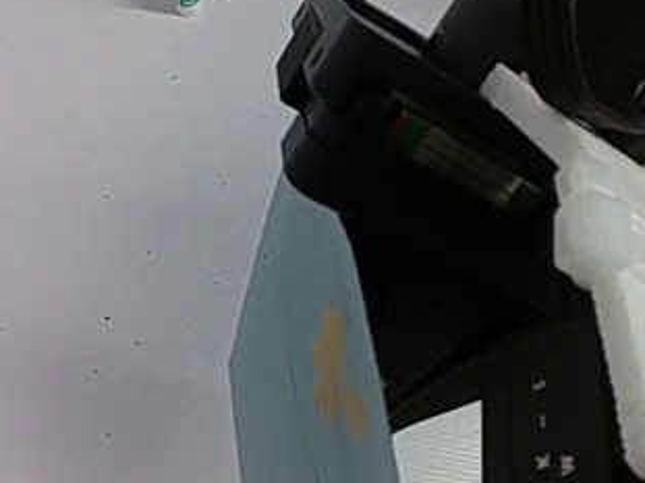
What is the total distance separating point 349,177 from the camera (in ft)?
0.368

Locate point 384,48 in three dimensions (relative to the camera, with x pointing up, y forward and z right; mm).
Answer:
(29, 104, 9)

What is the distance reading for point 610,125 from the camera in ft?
0.368

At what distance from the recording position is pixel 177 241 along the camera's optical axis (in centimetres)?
45.4

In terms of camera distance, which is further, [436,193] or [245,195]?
[245,195]

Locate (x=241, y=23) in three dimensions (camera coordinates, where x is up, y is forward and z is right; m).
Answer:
(0.170, 0.534, -0.066)

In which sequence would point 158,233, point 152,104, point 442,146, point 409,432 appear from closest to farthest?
point 442,146 → point 409,432 → point 158,233 → point 152,104

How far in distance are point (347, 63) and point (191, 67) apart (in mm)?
434

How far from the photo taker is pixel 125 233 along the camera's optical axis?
45.6 centimetres

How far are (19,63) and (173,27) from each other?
126 millimetres

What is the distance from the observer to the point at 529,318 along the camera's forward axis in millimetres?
130

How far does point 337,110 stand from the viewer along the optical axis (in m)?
0.108

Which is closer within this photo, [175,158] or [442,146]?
[442,146]

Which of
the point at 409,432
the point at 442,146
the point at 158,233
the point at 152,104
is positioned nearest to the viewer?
the point at 442,146

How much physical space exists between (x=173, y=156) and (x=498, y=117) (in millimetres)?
395

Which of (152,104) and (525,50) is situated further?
(152,104)

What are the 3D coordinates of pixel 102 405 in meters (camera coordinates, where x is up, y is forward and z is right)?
(-0.098, 0.408, -0.135)

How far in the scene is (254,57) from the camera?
0.520m

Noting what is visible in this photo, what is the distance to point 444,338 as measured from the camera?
0.449 feet

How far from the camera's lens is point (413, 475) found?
39.5 centimetres
